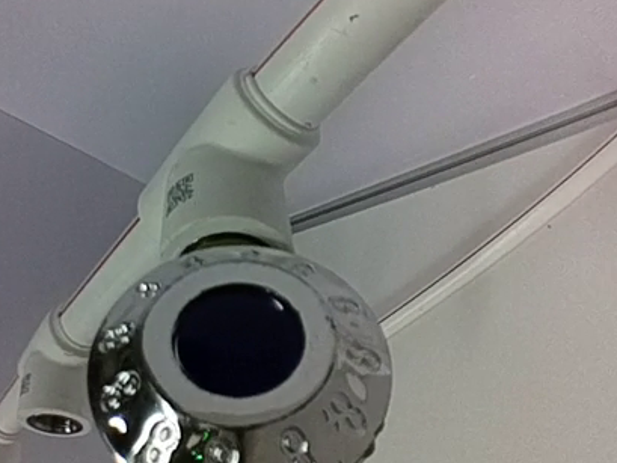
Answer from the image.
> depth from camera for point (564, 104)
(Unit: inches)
20.9 inches.
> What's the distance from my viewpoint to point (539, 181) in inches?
20.5 inches.
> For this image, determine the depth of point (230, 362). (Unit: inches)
2.8 inches.
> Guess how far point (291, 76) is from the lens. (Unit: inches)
5.3 inches.
